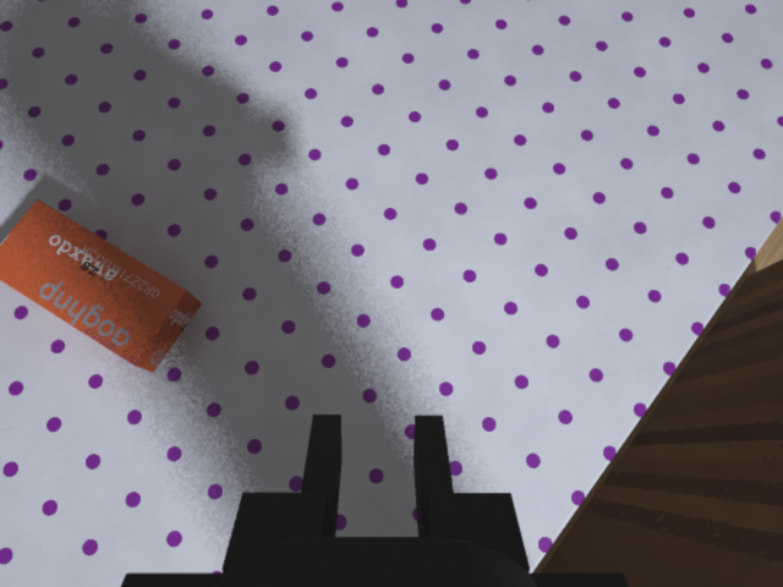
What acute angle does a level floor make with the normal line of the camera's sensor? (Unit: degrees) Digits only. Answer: 75
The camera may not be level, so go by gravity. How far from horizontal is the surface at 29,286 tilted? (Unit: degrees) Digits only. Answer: 0
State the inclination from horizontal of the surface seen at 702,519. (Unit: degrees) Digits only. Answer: 90
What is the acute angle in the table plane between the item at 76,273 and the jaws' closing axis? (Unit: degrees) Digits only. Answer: 31
